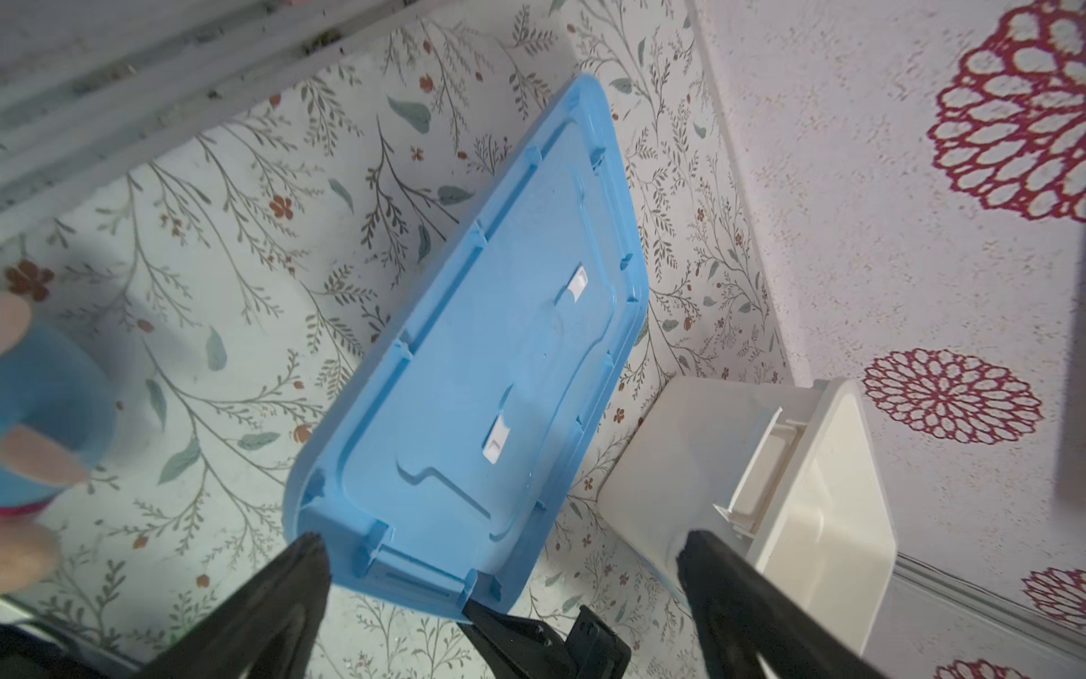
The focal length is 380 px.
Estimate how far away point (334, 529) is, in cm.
16.7
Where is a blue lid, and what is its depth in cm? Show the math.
Position in the image: (439, 460)
Opposite edges: (368, 594), (623, 165)
Apparent size = sqrt((623 - 368)^2 + (594 - 165)^2) = 499 px
Physical size ≈ 29.7 cm
Depth = focal length * physical size / apparent size = 380 * 29.7 / 499 = 22.6 cm
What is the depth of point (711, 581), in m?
0.083
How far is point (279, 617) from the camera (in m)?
0.074
